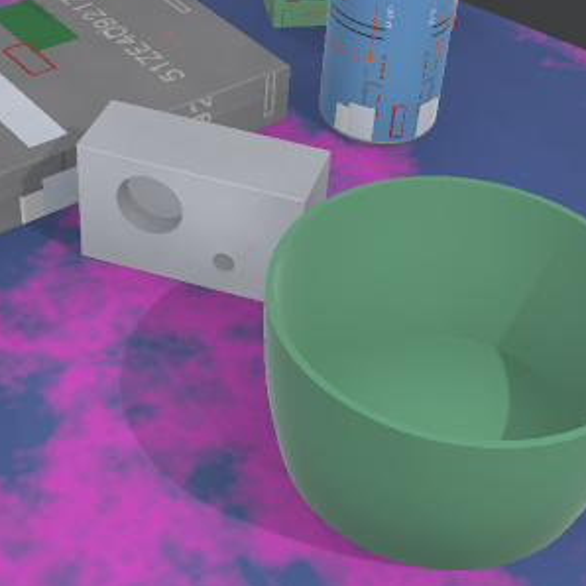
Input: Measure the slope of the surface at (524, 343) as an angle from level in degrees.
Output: 77°
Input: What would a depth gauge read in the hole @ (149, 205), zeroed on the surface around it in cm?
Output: 1.0 cm
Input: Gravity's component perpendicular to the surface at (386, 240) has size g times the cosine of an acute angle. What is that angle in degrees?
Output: 85°
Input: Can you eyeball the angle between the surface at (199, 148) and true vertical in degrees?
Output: 90°
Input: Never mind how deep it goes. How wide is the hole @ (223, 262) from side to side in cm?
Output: 0.8 cm
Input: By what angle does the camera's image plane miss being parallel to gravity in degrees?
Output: 42°
